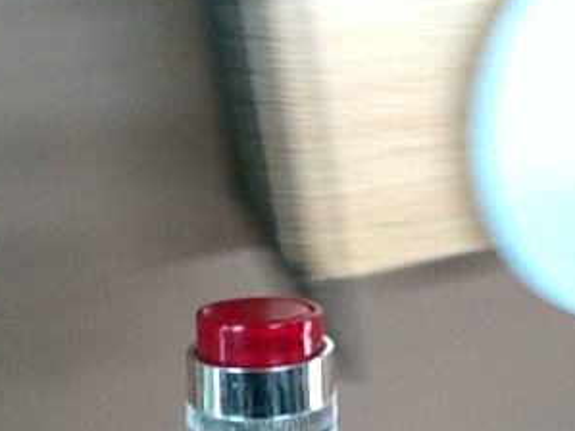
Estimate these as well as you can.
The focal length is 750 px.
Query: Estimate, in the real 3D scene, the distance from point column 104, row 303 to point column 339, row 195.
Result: 22.4 cm
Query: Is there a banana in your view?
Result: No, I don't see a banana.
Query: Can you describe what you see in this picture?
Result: I see a shiny red cap on a silver, cylindrical object in front of a blurry scene with a light wood-coloured block, a dark strip along its side and a pale blue-white rounded shape at the right edge.
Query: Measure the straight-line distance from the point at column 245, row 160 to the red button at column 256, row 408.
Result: 33.5 cm
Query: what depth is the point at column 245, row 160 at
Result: 46.1 cm
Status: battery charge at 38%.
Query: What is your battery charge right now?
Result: My battery charge is at 38%.
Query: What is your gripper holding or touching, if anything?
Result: Nothing that I can clearly see.
